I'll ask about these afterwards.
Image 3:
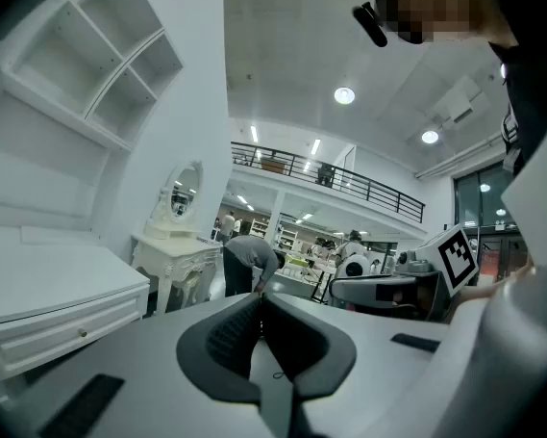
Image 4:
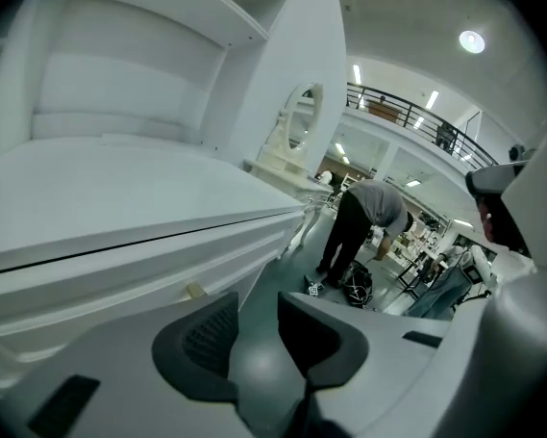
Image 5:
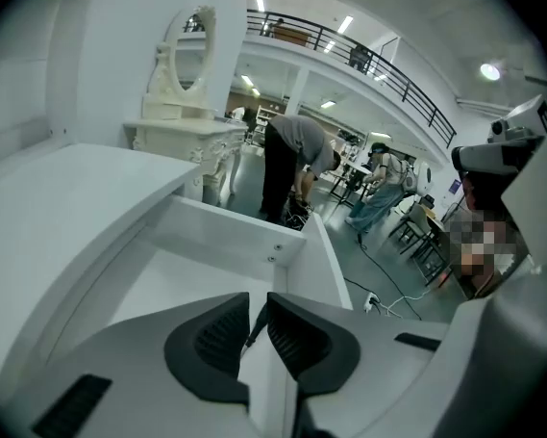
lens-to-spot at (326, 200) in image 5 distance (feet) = 9.1
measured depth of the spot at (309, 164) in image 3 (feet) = 15.4
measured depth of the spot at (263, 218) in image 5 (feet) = 5.1
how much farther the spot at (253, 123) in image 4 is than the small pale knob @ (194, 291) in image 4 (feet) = 2.2
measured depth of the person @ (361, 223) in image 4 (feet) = 3.6
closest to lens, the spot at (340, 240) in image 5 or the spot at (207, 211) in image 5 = spot at (207, 211) in image 5
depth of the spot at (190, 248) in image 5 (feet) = 0.7
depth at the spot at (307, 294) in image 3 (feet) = 11.0
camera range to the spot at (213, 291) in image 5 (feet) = 0.6
